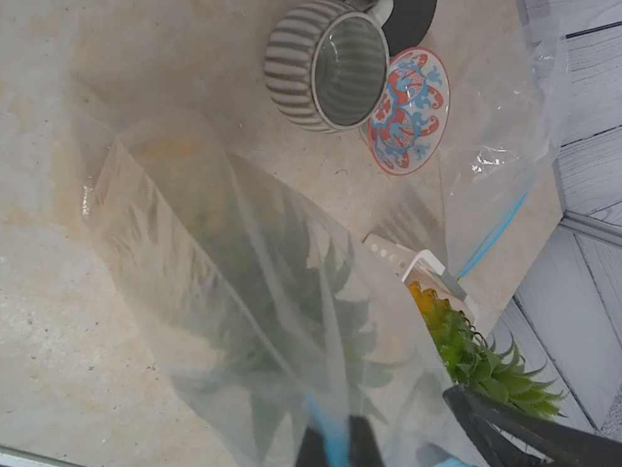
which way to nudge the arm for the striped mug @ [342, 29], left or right Right.
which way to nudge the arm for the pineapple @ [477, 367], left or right Right.
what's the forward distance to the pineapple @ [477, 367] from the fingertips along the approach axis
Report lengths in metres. Around 0.271 metres.
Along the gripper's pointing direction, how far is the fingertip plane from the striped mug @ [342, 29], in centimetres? Around 29.4 centimetres.
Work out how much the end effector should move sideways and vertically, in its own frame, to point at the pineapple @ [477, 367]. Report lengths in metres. 0.166 metres right, 0.284 metres down.
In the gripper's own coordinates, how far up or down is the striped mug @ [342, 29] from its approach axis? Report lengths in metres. 0.043 metres up.
